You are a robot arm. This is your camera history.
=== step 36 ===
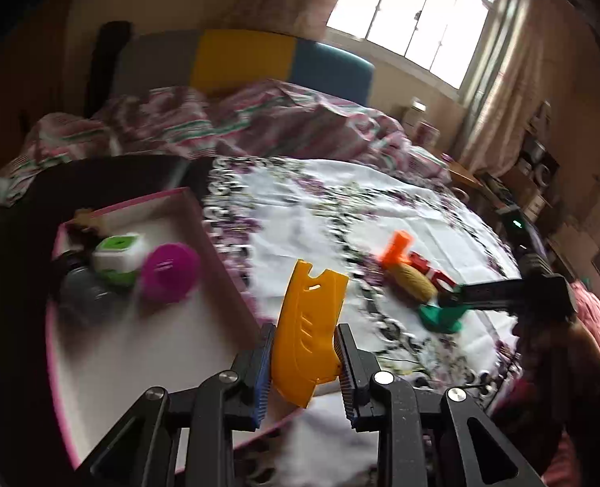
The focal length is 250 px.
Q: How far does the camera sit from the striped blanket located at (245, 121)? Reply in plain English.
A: Estimated at 0.659 m.
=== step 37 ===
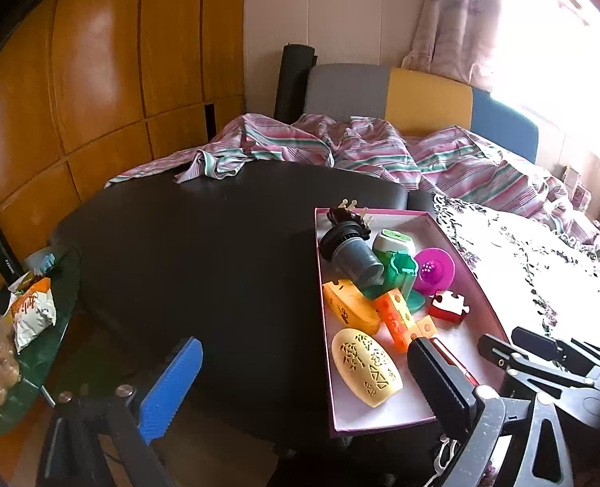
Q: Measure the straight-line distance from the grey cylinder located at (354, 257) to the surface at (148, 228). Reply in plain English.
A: The distance is about 0.370 m.
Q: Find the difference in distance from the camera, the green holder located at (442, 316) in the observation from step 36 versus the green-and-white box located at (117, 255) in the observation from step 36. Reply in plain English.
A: 0.096 m.
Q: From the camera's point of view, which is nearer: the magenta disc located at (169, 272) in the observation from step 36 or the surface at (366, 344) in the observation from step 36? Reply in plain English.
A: The closer one is the magenta disc located at (169, 272) in the observation from step 36.
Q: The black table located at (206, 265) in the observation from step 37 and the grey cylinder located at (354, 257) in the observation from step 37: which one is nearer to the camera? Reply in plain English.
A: The grey cylinder, it seems.
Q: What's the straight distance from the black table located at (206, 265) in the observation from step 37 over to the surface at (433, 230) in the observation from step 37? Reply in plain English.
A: Roughly 0.337 m in a straight line.
